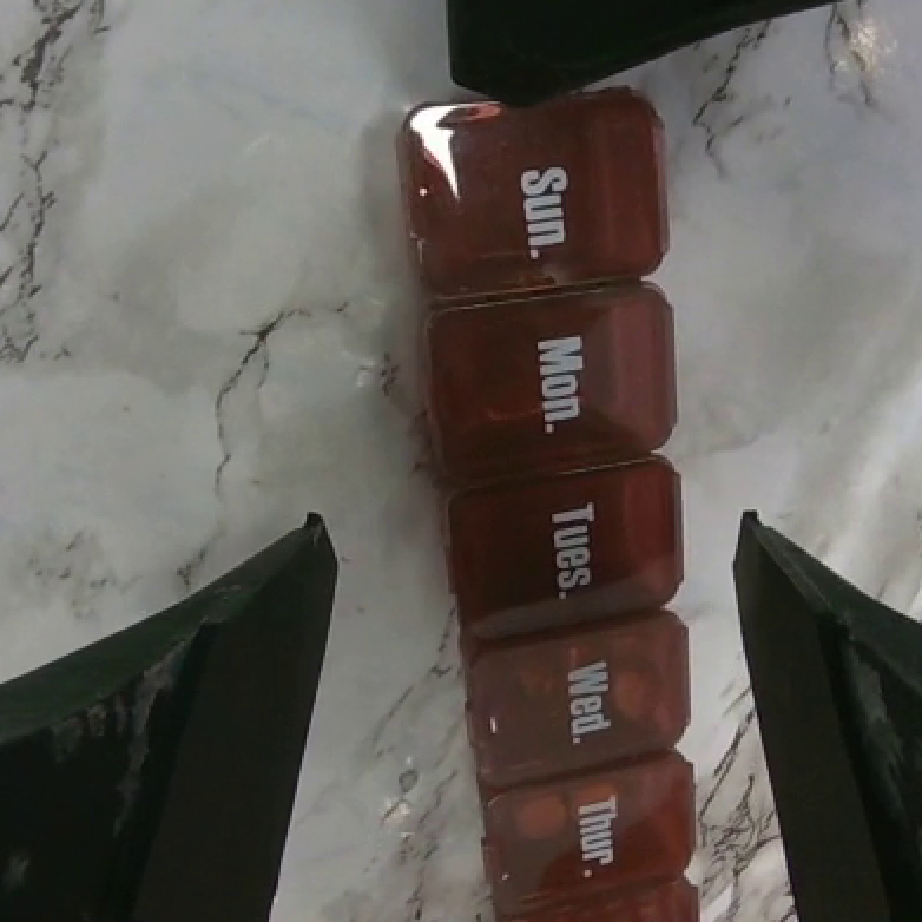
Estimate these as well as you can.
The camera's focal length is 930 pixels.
Moving straight along its axis, the tool tip reaches the level of the pill box near (543, 364) after 18 millimetres.
